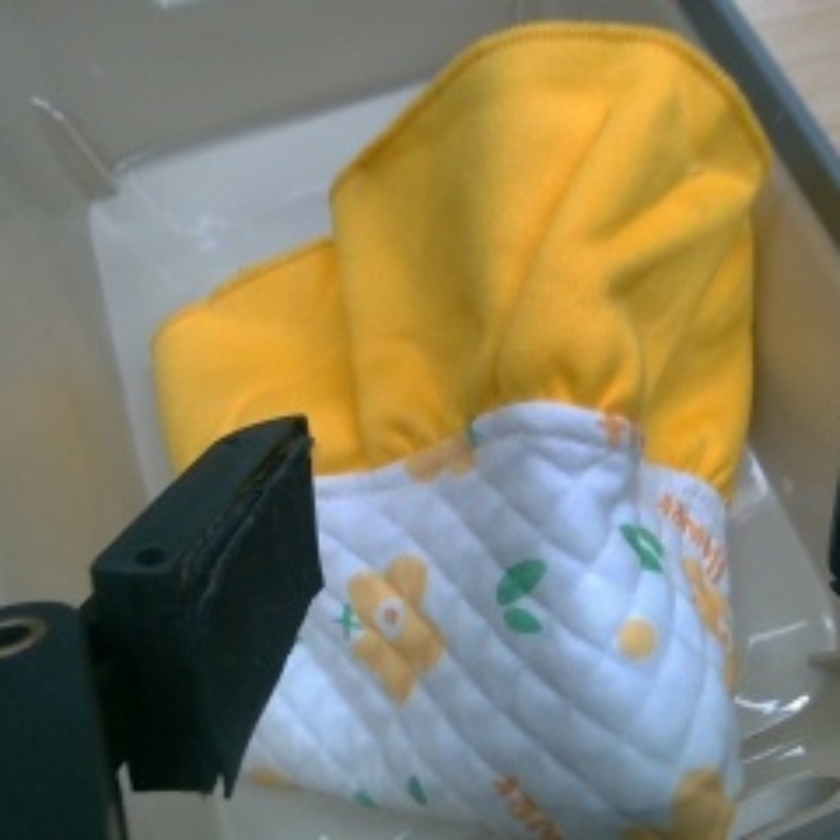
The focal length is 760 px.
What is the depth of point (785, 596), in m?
0.215
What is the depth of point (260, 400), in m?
0.193
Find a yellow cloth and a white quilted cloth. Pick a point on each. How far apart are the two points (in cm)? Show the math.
Yellow cloth: pixel (530, 271), depth ≈ 13.8 cm
White quilted cloth: pixel (509, 670), depth ≈ 14.2 cm
Gap across the image ≈ 7.4 cm
Depth gap = 14.2 - 13.8 = 0.4 cm
Distance = √(gap across the image² + depth gap²) = √(7.4² + 0.4²) = 7.4 cm
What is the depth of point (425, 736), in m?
0.156
